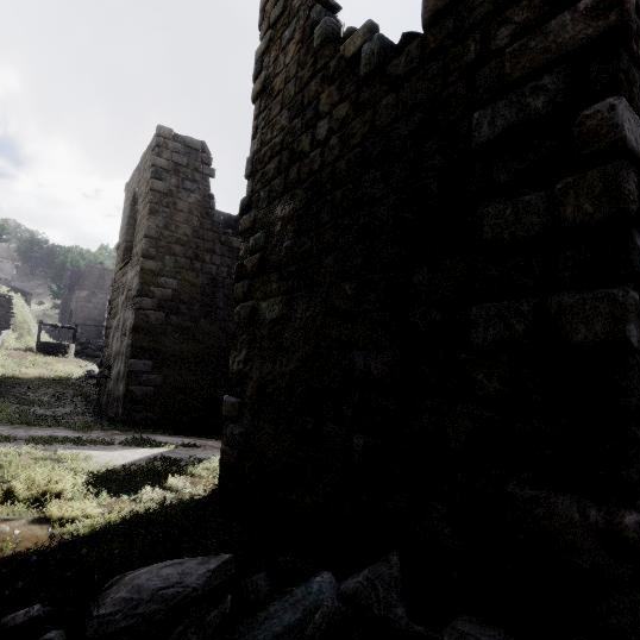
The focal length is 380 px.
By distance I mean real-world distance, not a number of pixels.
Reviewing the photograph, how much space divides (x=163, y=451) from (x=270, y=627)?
676cm

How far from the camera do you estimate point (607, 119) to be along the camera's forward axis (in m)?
2.45

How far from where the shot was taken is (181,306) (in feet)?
44.3

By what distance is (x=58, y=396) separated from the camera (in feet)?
52.4

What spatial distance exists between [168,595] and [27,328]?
29.7 m

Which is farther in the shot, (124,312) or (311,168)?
(124,312)

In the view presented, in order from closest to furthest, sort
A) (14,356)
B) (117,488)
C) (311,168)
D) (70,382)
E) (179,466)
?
(311,168)
(117,488)
(179,466)
(70,382)
(14,356)

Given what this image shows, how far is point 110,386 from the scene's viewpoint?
567 inches

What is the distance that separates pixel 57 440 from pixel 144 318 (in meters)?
5.47

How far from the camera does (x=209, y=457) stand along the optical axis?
28.8 ft

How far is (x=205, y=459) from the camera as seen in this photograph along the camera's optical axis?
28.1 ft

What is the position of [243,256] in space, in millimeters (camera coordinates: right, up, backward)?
(-1441, 1200, -7130)

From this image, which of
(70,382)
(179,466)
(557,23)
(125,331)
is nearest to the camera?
(557,23)

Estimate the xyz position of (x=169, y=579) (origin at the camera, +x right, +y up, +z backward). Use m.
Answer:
(-1.21, -2.08, -3.03)

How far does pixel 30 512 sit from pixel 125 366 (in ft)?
28.1

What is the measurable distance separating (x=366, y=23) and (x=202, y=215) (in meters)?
10.6

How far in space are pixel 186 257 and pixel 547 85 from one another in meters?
12.7

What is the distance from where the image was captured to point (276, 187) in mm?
6378

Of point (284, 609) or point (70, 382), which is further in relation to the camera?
point (70, 382)

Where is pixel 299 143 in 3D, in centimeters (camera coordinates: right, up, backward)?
(-32, 275, -592)

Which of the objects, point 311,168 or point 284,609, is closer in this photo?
point 284,609

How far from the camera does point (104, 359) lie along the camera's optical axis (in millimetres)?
16629

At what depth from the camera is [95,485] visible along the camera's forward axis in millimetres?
5966
